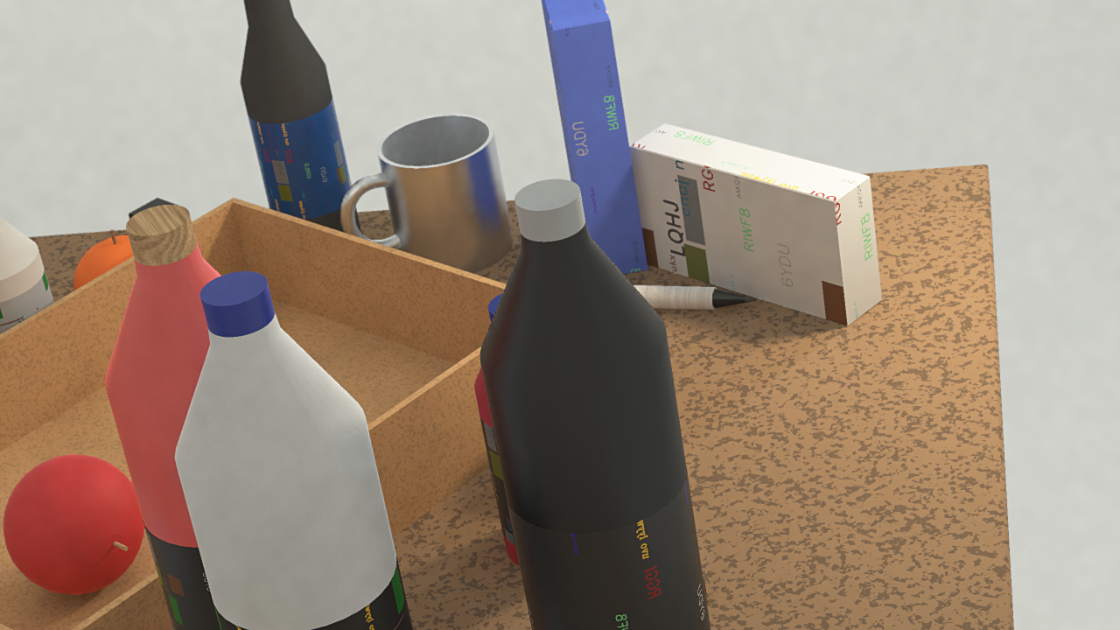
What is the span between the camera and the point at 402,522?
4.828ft

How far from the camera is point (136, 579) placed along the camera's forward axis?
1465mm

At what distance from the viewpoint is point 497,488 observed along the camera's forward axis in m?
1.405

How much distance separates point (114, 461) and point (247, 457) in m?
0.503

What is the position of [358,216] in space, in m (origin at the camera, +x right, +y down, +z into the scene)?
(-0.147, -0.072, 1.831)

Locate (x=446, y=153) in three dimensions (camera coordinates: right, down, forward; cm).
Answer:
(-8.0, -11.4, 176.9)

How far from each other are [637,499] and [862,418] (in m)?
0.365

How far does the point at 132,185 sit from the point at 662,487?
2.490 metres

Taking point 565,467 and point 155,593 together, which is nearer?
point 565,467

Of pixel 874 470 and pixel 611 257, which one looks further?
pixel 611 257

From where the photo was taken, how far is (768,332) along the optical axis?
5.262 feet

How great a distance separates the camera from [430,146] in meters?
1.765

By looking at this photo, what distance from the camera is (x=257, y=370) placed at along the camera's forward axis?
1.099 meters

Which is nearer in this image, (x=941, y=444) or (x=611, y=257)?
(x=941, y=444)

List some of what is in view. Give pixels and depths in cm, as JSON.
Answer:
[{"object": "box", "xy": [758, 222], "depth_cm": 160.7}]

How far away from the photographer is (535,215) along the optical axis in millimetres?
1122

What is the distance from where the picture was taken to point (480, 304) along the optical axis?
61.97 inches

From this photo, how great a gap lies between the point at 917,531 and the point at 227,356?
1.529 feet
